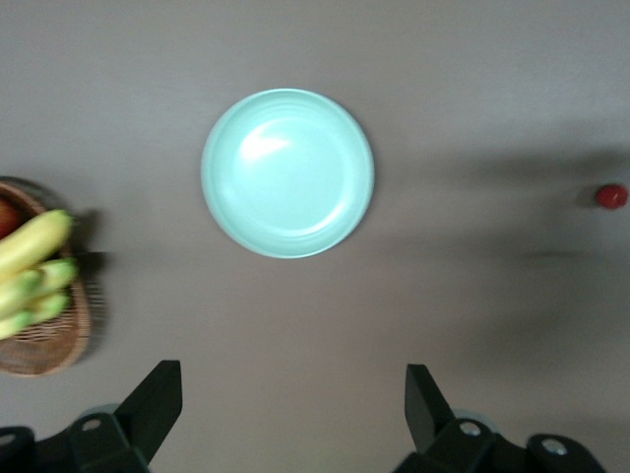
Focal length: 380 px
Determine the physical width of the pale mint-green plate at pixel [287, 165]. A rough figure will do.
About 203 mm across.
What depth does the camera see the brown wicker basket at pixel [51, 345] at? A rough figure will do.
The depth is 542 mm.
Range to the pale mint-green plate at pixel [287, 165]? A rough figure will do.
I'd say 467 mm.
